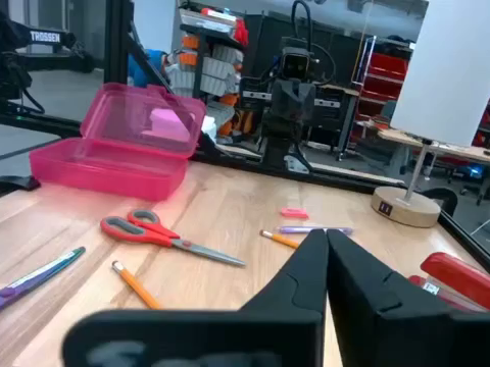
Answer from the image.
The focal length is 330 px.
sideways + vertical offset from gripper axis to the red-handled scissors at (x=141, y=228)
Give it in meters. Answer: In the end effector's frame, pointing the fingers straight at the red-handled scissors at (x=141, y=228) calls for a shift of 0.201 m to the left and 0.144 m down.
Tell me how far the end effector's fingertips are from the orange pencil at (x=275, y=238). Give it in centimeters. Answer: From the fingertips, the distance to the orange pencil at (x=275, y=238) comes to 38.0 cm.
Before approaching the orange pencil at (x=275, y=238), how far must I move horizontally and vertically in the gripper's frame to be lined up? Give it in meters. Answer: To center the orange pencil at (x=275, y=238) on the tool axis, the gripper moves 0.034 m to the left and 0.186 m down.
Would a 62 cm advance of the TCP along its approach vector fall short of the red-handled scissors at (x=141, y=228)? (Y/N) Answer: N
